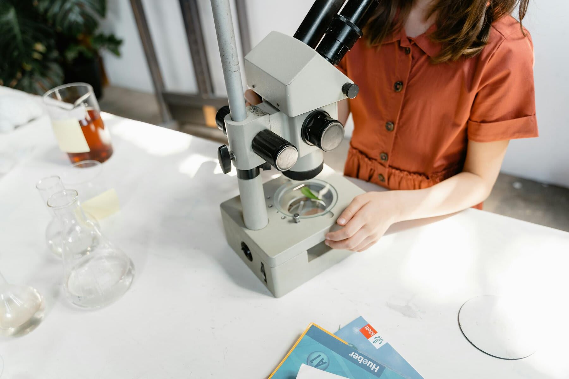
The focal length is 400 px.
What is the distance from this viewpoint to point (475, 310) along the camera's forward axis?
0.62m

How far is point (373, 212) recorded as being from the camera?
0.70 m

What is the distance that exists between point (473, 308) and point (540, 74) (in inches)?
55.6

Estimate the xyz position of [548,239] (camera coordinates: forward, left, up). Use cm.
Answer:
(72, -47, -9)

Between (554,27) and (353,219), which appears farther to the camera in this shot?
(554,27)

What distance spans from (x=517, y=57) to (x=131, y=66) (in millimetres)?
2910

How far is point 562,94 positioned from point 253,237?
62.4 inches

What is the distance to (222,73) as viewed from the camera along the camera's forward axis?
2.57m

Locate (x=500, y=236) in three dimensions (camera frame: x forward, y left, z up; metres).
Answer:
(0.73, -0.40, -0.09)

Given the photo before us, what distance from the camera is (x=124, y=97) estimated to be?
310 cm

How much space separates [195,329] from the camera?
2.09ft

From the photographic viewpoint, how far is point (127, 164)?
106cm

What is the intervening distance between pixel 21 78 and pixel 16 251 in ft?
7.36

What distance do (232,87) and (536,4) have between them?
140 centimetres

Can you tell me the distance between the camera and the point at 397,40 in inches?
34.7

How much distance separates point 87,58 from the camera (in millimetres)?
2885

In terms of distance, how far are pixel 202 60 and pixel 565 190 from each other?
79.2 inches

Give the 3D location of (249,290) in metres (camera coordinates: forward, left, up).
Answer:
(0.69, 0.06, -0.17)

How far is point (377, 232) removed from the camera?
704mm

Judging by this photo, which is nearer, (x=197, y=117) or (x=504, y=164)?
(x=504, y=164)

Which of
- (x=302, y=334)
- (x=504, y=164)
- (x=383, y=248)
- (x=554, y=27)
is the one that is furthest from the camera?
(x=504, y=164)

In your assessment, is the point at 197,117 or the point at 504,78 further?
the point at 197,117

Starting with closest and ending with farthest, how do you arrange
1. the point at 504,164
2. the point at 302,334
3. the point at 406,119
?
the point at 302,334, the point at 406,119, the point at 504,164
